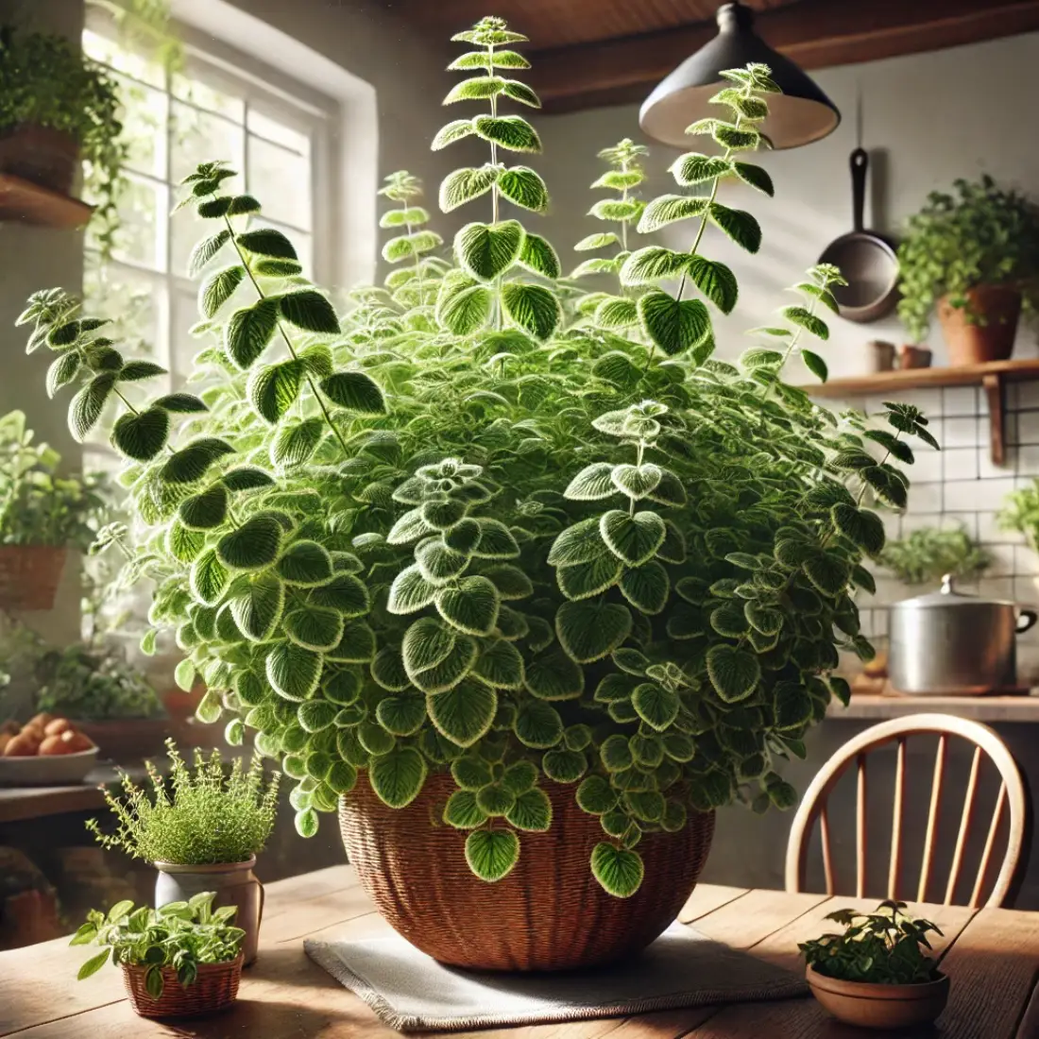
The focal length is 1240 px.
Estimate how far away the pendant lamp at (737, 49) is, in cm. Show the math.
Edges: (639, 113), (840, 113)
True size ≈ 32.2 cm
Size in the image = 840 - 639 = 201 px
Distance from the camera = focal length * true size / size in the image = 1240 * 32.2 / 201 = 198.6 cm
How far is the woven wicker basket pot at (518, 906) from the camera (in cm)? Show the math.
Edges: (339, 827), (709, 850)
True size ≈ 28.0 cm
Size in the image = sqrt((709 - 339)^2 + (850 - 827)^2) = 371 px
Distance from the camera = focal length * true size / size in the image = 1240 * 28.0 / 371 = 93.6 cm
